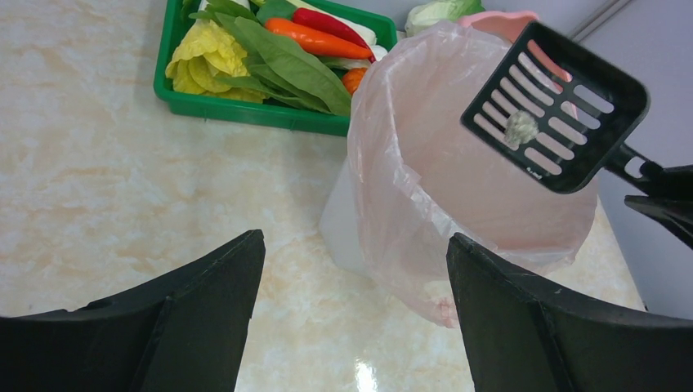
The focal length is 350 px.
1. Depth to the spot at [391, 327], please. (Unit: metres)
Close to 0.503 m.
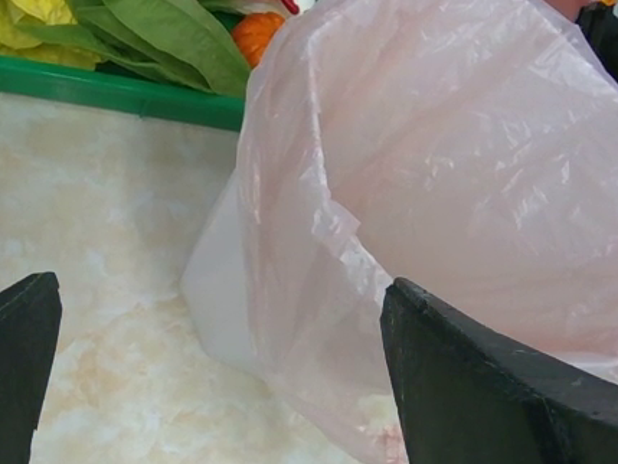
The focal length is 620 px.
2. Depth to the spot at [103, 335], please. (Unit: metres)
Close to 0.477 m.
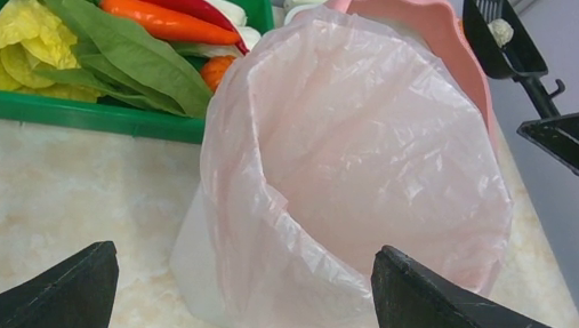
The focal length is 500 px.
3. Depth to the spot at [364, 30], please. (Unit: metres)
Close to 0.398 m.
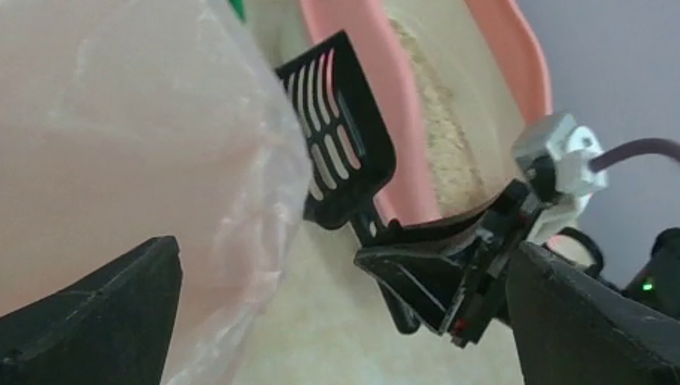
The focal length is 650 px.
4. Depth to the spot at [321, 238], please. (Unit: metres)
Close to 0.617 m.
